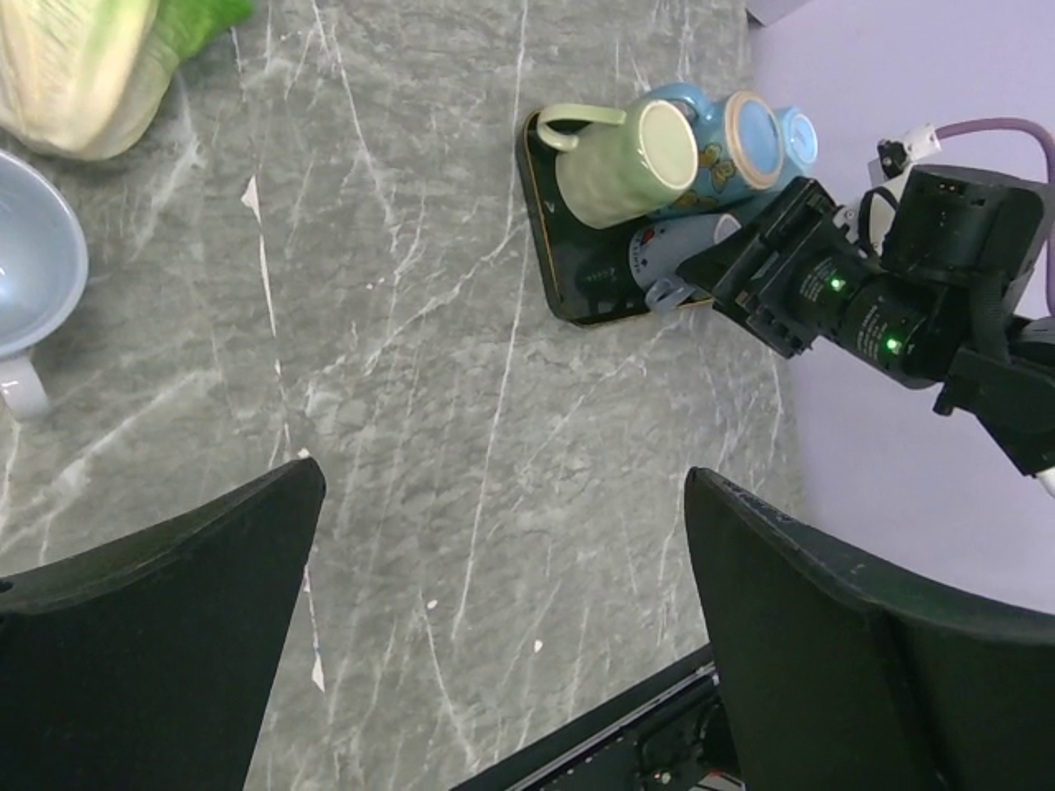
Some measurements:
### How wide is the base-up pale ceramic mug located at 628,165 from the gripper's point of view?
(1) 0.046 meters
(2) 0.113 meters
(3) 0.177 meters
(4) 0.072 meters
(2)

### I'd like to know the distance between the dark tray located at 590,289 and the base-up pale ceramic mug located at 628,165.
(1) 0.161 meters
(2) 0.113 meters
(2)

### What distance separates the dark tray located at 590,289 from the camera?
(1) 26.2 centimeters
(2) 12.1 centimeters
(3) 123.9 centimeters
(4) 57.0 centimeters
(4)

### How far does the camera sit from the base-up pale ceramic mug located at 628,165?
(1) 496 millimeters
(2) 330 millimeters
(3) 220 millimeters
(1)

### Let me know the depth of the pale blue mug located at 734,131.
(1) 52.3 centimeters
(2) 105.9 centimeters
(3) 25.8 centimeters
(1)

